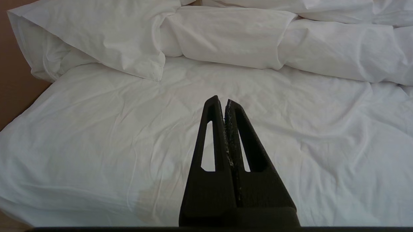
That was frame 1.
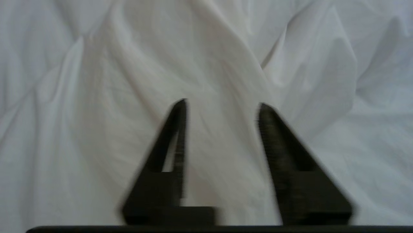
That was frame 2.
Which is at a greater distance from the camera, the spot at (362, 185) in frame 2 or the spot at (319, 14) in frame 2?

the spot at (362, 185) in frame 2

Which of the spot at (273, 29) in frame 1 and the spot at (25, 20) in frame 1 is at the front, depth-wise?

the spot at (273, 29) in frame 1

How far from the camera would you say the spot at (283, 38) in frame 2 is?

0.214m

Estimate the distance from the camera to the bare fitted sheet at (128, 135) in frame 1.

0.444m

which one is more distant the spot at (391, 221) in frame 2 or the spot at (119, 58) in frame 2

the spot at (391, 221) in frame 2

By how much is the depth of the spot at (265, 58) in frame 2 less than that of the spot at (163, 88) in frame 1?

0.350m

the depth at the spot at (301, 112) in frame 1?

0.484m

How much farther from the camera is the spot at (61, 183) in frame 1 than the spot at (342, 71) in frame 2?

0.164m

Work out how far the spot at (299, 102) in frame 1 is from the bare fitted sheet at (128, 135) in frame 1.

0.394m

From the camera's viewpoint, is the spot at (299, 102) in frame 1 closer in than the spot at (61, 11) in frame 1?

yes

